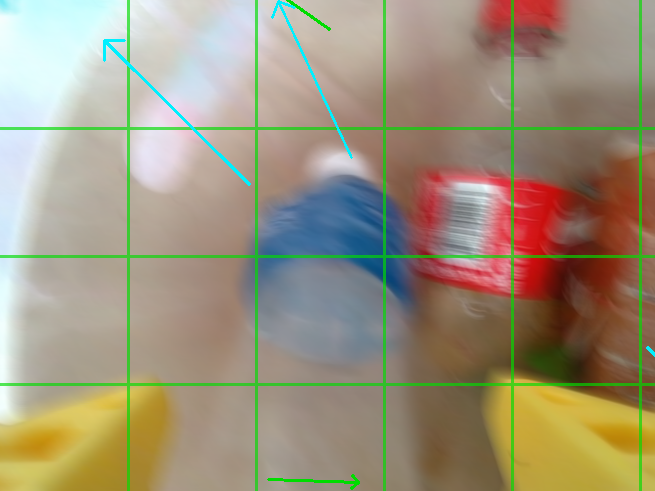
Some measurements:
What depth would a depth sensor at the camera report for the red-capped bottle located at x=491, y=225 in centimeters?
16.4 centimetres.
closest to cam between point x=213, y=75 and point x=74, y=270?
Point x=74, y=270.
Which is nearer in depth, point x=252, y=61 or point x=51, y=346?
Point x=51, y=346.
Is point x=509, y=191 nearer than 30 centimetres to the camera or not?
Yep.
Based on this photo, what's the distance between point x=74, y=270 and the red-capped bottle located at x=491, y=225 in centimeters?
15.6 centimetres.
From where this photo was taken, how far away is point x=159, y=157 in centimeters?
16.2 centimetres.
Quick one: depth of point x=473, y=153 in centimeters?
16.9 centimetres.
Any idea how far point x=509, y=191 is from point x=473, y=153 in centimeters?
2.2 centimetres.
